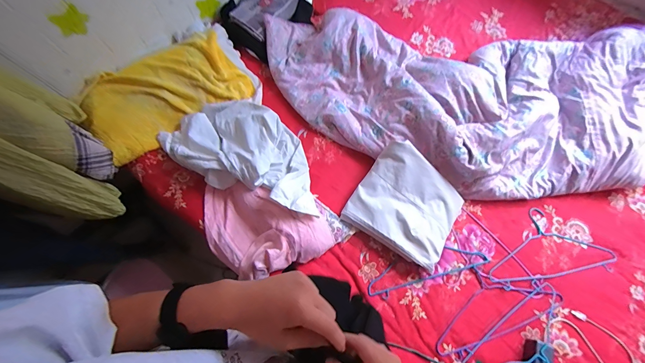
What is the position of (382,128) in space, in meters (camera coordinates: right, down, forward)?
(0.211, -0.185, 1.015)

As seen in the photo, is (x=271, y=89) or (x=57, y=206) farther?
(x=271, y=89)

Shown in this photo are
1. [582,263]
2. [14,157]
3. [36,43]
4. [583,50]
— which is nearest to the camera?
[14,157]

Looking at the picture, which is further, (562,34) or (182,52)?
(562,34)

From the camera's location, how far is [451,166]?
931mm

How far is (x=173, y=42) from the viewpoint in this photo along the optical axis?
101.7 cm

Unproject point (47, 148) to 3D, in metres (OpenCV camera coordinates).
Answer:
(-0.604, -0.072, 0.634)

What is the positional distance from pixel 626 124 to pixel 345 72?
940 mm

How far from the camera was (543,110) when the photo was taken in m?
0.951

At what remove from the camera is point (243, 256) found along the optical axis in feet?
2.775

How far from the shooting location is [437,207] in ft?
3.010

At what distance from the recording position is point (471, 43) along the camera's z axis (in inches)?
47.11

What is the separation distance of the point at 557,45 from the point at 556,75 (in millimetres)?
111

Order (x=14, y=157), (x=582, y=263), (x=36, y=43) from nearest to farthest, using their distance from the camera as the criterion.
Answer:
(x=14, y=157) < (x=36, y=43) < (x=582, y=263)

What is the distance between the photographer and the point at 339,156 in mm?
1043

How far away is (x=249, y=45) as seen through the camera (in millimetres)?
1147

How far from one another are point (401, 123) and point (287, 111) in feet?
1.333

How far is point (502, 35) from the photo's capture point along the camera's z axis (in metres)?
1.232

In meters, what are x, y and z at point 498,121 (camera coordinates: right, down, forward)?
(0.563, -0.193, 0.927)

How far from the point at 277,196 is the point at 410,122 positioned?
50.7 cm

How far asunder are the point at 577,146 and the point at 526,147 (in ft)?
0.602

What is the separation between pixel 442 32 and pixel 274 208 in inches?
40.49
